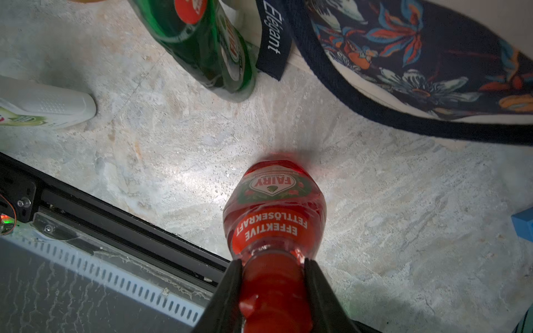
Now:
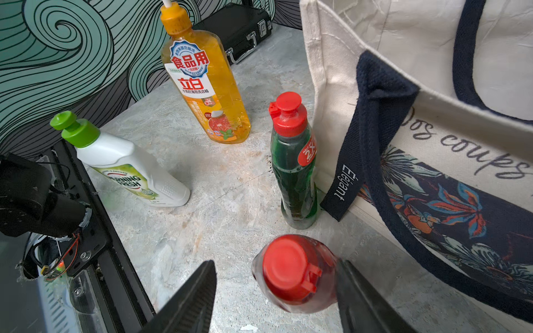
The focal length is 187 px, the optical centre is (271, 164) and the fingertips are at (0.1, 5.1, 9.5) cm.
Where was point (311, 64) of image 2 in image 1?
out of view
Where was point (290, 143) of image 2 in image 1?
out of view
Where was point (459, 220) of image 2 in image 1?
[396, 48]
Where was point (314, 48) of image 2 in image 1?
out of view
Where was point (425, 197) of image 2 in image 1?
[364, 27]
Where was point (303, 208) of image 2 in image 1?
[228, 82]
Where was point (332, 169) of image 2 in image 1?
[256, 10]
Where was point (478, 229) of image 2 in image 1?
[412, 55]
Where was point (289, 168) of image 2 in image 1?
[176, 33]
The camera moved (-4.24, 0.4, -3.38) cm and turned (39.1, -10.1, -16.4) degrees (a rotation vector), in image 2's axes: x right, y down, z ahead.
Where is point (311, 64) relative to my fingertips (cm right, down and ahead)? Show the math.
Same point in image 1: out of view, so can't triangulate
Depth ≈ 16.7 cm
Right of the camera ≈ 3.5 cm
Down from the camera ≈ -8.3 cm
Offset = (right, down, depth) - fingertips = (3.5, -8.3, 16.7) - (0.1, 5.1, 9.5) = (3.4, -13.4, 7.2) cm
Would closing now pinch that exact spot? no
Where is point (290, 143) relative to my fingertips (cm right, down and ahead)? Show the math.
Same point in image 1: out of view, so can't triangulate
Depth ≈ 16.5 cm
Right of the camera = (x - centre x) · depth / focal length = (290 - 271) · 16.5 / 187 = 1.7 cm
Down from the camera = (y - centre y) · depth / focal length = (143 - 164) · 16.5 / 187 = -1.9 cm
Offset = (right, down, depth) - fingertips = (1.7, -1.9, 16.5) - (0.1, 5.1, 9.5) = (1.6, -7.0, 7.0) cm
Would closing now pinch that exact spot? no
